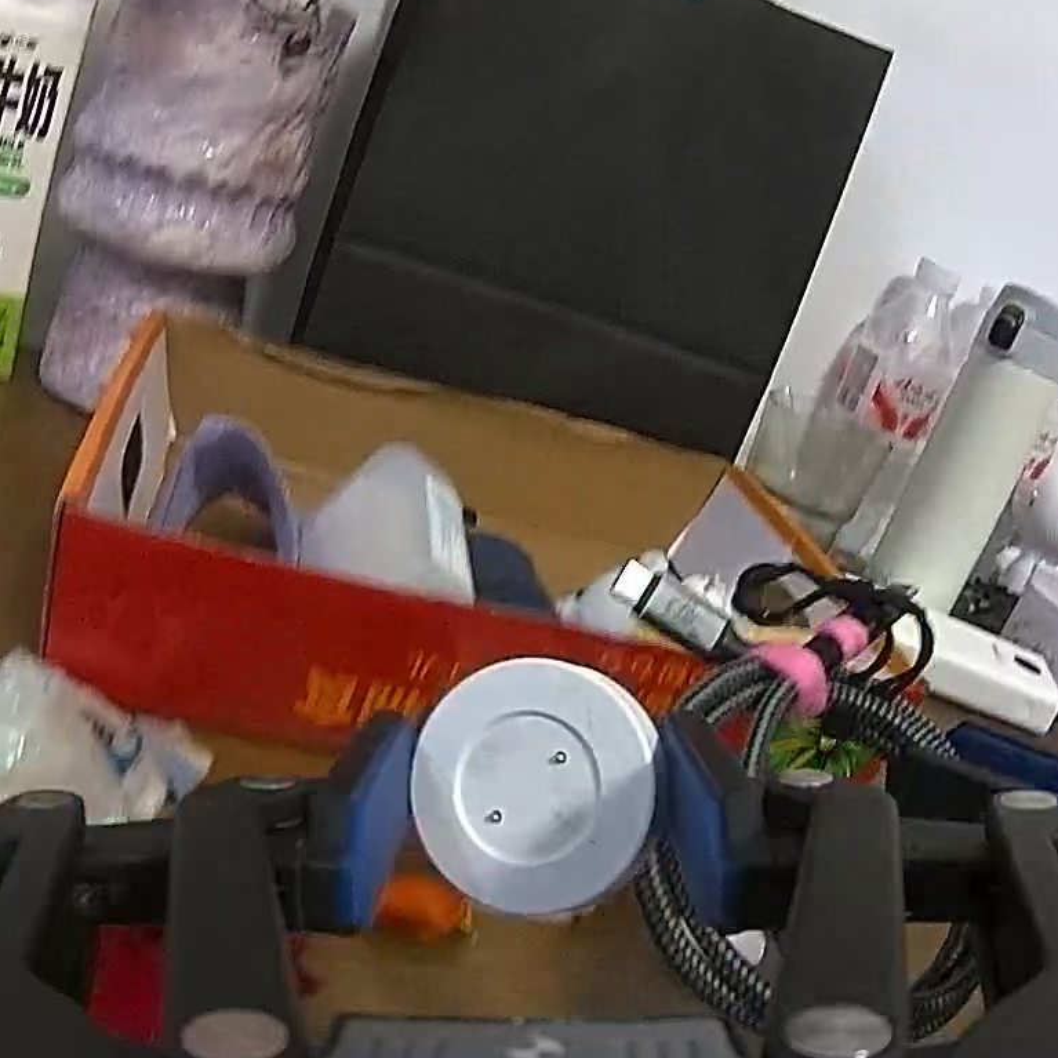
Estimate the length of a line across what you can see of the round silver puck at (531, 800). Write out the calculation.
Real span ≈ 3.5 cm
Opposite edges: (522, 916), (543, 659)
Span in pixels = √((543 - 522)² + (916 - 659)²) = 258 px
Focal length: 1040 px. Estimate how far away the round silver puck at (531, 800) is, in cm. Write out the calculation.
Depth = focal length · real span / span in pixels = 1040 · 3.5 / 258 = 14.1 cm
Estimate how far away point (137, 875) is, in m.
0.092
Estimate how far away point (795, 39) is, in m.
0.515
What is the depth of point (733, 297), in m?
0.558
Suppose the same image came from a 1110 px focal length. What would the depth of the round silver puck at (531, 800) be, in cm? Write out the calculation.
Depth = focal length · real span / span in pixels = 1110 · 3.5 / 258 = 15.1 cm
